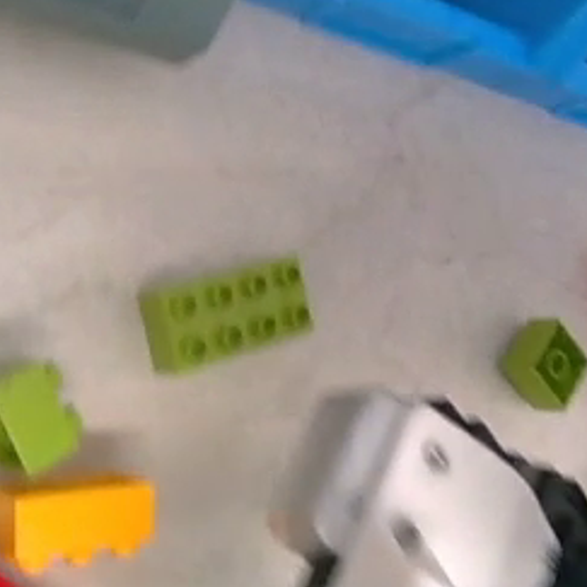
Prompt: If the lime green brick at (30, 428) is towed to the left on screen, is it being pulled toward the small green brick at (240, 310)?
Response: no

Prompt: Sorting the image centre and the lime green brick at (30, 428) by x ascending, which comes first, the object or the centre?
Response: the object

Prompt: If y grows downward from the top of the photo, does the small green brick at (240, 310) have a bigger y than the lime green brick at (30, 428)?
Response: no

